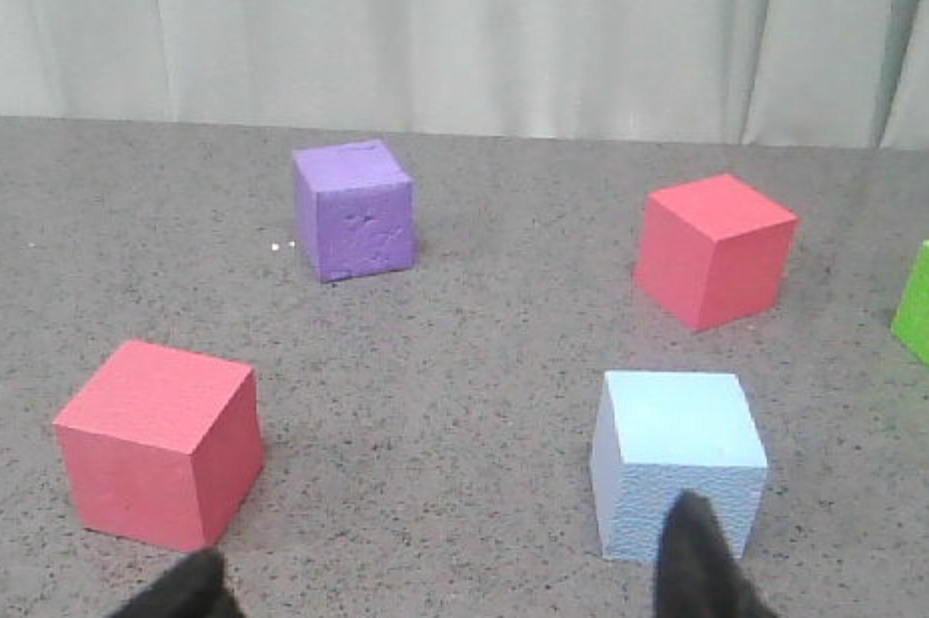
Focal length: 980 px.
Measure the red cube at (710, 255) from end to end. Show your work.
Physical span ≈ 9.7 cm
Endpoints: (692, 329), (731, 176)
Apparent span = √((731 − 692)² + (329 − 176)²) = 158 px
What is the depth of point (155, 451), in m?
0.389
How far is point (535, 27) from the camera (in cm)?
72.0
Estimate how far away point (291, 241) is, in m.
0.636
